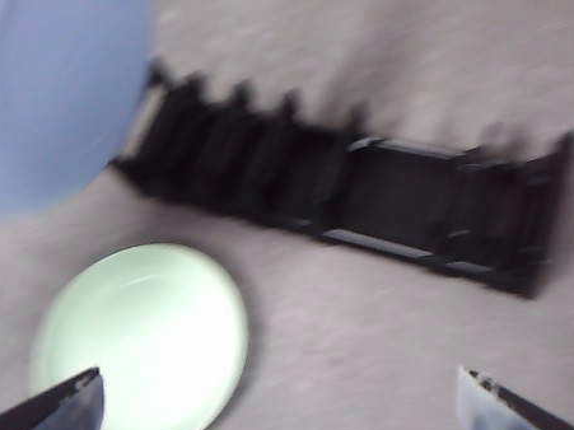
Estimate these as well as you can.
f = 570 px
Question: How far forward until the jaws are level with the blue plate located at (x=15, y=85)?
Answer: 18.6 cm

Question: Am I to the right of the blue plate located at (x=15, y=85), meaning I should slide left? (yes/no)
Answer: yes

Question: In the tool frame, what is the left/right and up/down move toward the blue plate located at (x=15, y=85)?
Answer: left by 13.7 cm / up by 5.6 cm

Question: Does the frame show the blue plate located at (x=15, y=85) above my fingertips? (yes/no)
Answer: yes

